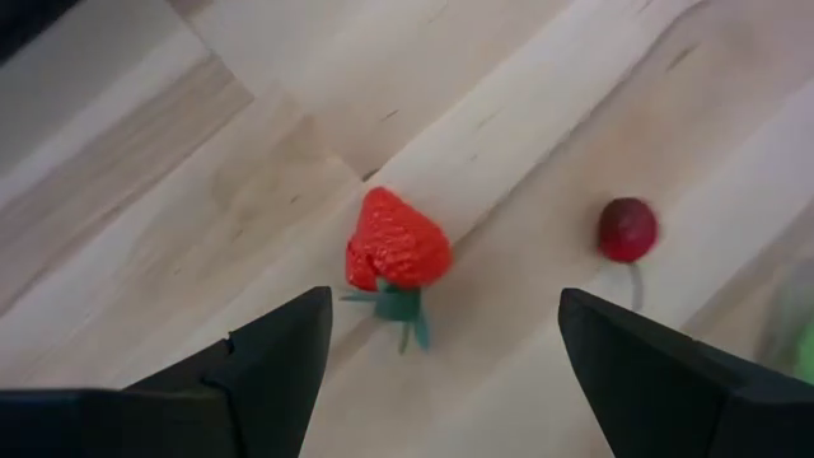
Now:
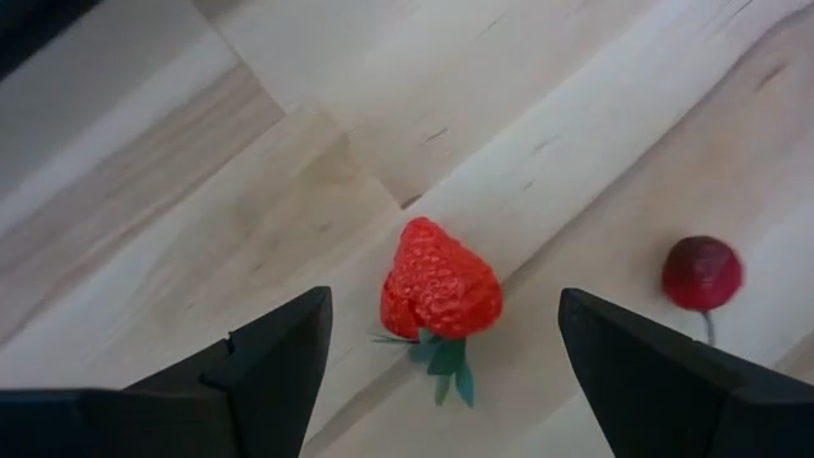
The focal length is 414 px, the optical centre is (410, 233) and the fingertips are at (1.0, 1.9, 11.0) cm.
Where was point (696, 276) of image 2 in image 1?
[623, 233]
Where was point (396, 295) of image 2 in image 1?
[357, 252]
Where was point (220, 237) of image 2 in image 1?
[201, 209]
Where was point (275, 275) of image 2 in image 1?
[253, 241]
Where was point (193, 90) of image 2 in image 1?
[170, 80]
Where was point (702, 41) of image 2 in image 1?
[621, 27]
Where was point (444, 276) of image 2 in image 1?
[398, 233]
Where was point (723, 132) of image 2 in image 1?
[643, 107]
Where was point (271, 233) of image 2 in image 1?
[247, 205]
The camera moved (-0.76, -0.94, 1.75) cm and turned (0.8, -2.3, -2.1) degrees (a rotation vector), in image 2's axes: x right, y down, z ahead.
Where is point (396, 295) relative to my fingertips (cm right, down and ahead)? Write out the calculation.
In image 1: (357, 252)
Lens distortion: small
With the camera's turn undone = (357, 252) rotated by (-0.8, 2.3, 2.1) degrees = (373, 256)
Shift in y = 256 - 295 = -39 px
Pixels from centre = 256 - 233 = 23 px
Depth = (focal length · move down - pixels from centre · move ahead) / shift = (414 · (-0.94) - 23 · 1.75) / (-39) = (-389.16 - 40.25) / (-39) = -429.41 / (-39) = 11.0 cm
Right of the camera = (x - centre x) · depth / focal length = (396 - 410) · 11.0 / 414 = -0.4 cm
Down from the camera = (y - centre y) · depth / focal length = (295 - 233) · 11.0 / 414 = 1.6 cm
From the fingertips = (right, down, depth) - fingertips = (-0.4, 1.6, 11.0) - (1.0, 1.9, 11.0) = (-1.4, -0.3, 0.0) cm
Between the fingers? yes
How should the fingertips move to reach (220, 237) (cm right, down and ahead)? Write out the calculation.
In image 1: (201, 209)
Lens distortion: small
With the camera's turn undone = (201, 209) rotated by (-0.8, 2.3, 2.1) degrees = (222, 208)
Shift in y = 208 - 237 = -29 px
Pixels from centre = 208 - 233 = -25 px
Depth = (focal length · move down - pixels from centre · move ahead) / shift = (414 · (-0.94) - (-25) · 1.75) / (-29) = (-389.16 - (-43.75)) / (-29) = -345.41 / (-29) = 11.9 cm
Right of the camera = (x - centre x) · depth / focal length = (220 - 410) · 11.9 / 414 = -5.5 cm
Down from the camera = (y - centre y) · depth / focal length = (237 - 233) · 11.9 / 414 = 0.1 cm
From the fingertips = (right, down, depth) - fingertips = (-5.5, 0.1, 11.9) - (1.0, 1.9, 11.0) = (-6.5, -1.8, 0.9) cm
Between the fingers? no
